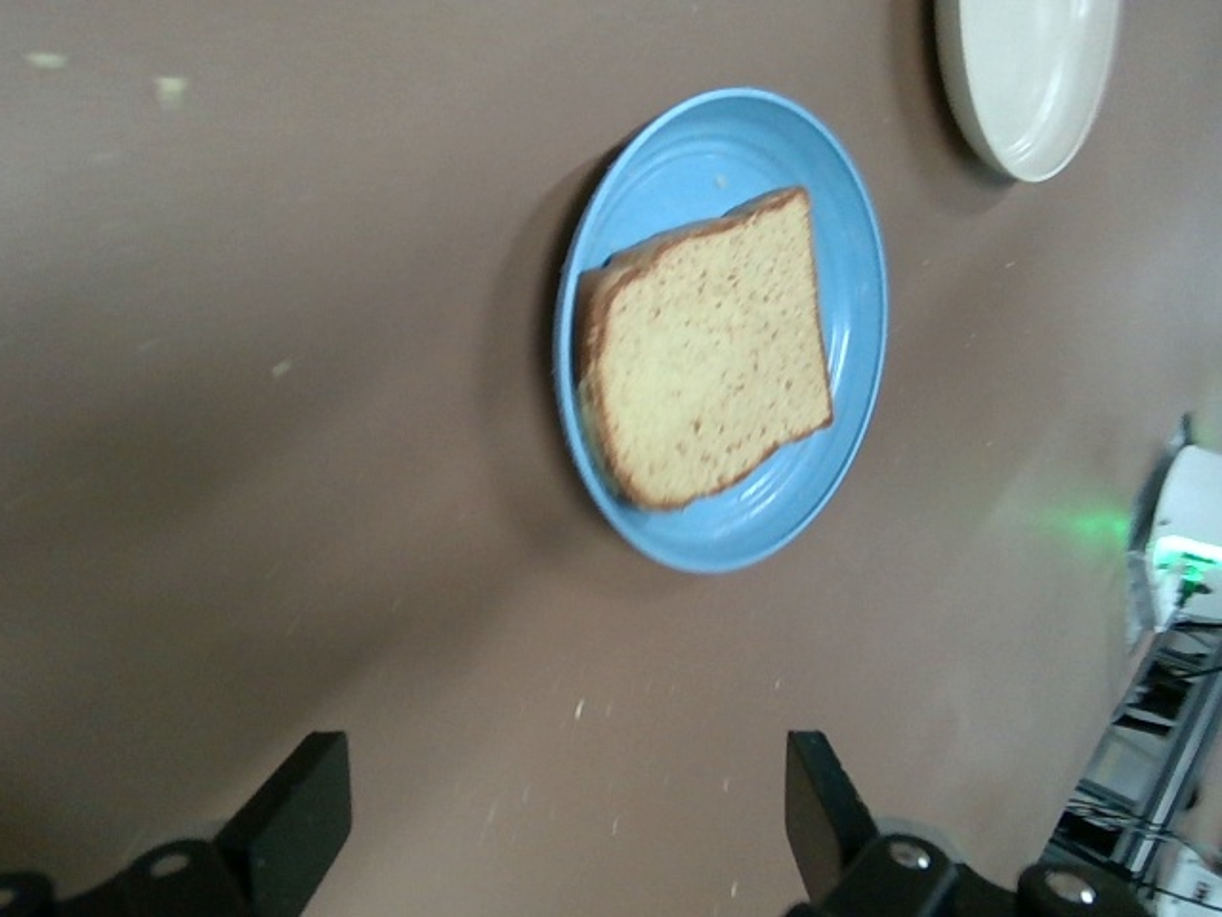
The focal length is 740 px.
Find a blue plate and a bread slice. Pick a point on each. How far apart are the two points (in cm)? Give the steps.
Blue plate: pixel (722, 148), depth ≈ 31.2 cm
Bread slice: pixel (701, 363), depth ≈ 30.2 cm
Gap across the image ≈ 9.3 cm
Depth gap = 31.2 - 30.2 = 1.0 cm
Distance = √(gap across the image² + depth gap²) = √(9.3² + 1.0²) = 9.4 cm
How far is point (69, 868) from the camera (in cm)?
21.2
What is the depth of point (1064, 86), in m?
0.491
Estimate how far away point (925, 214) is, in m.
0.438
